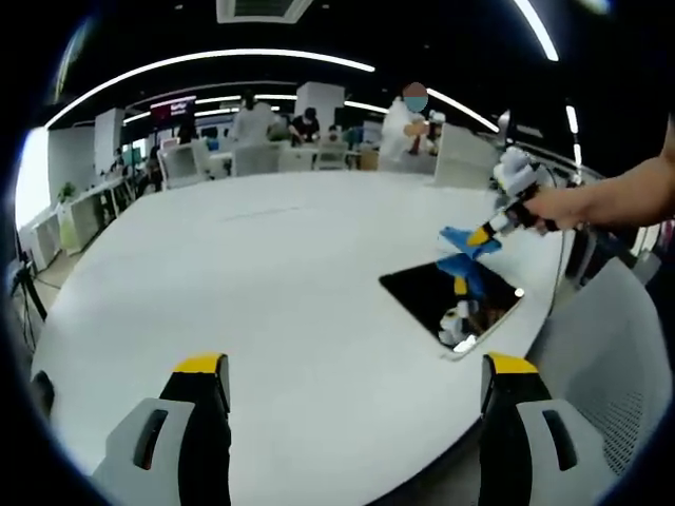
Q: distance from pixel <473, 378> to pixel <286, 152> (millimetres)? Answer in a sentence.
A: The distance separating pixel <473, 378> and pixel <286, 152> is roughly 3013 mm.
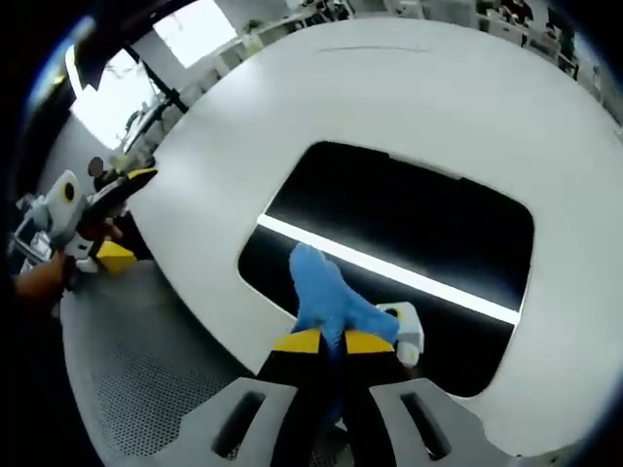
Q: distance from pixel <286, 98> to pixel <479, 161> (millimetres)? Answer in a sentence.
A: The distance separating pixel <286, 98> and pixel <479, 161> is roughly 295 mm.
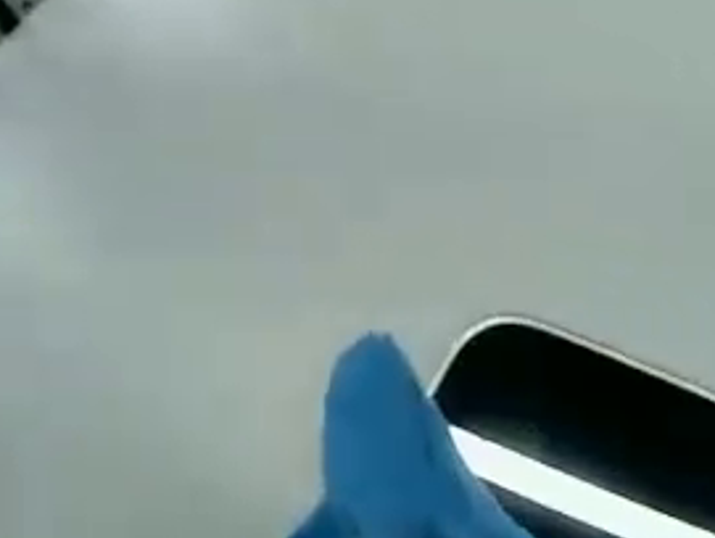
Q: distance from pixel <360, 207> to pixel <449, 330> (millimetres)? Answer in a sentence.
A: The distance separating pixel <360, 207> and pixel <449, 330> is roughly 61 mm.
